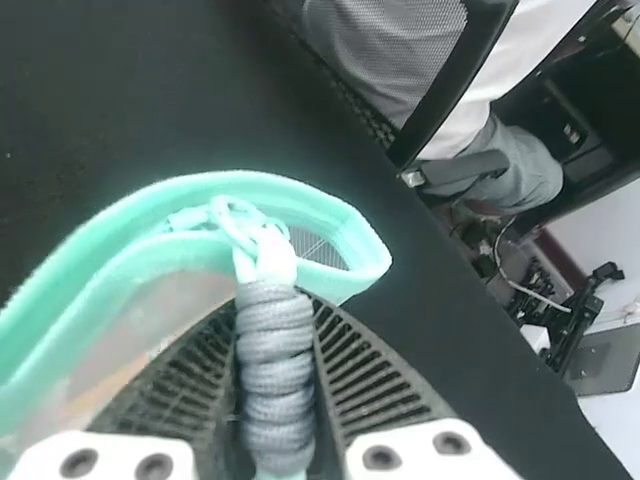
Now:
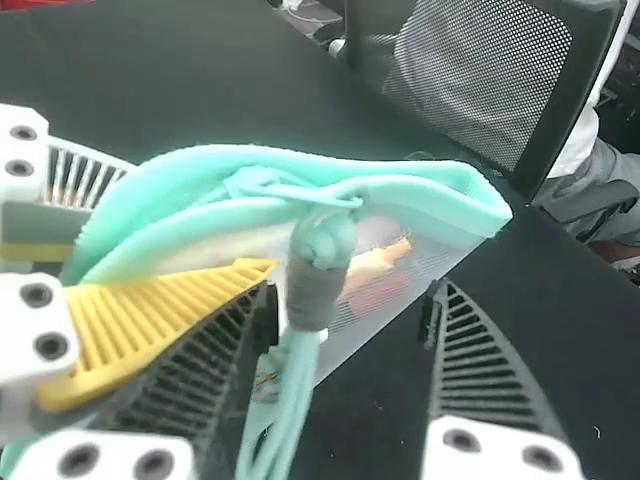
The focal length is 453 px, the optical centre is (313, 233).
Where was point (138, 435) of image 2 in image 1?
on the gripper
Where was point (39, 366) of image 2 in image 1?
out of view
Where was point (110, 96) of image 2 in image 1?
out of view
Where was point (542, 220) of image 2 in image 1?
[405, 197]
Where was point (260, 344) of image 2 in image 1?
on the gripper
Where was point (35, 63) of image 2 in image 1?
out of view
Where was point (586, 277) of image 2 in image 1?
[429, 257]
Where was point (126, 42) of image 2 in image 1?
out of view
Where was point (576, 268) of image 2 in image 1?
[423, 248]
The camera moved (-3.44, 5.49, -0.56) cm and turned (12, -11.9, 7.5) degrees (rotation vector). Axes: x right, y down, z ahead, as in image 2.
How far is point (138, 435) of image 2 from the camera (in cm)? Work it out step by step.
In image 1: it moves with the camera, so can't triangulate
Estimated depth ≈ 7.8 cm
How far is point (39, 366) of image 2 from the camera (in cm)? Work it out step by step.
In image 1: out of view, so can't triangulate
Estimated depth ≈ 8.5 cm
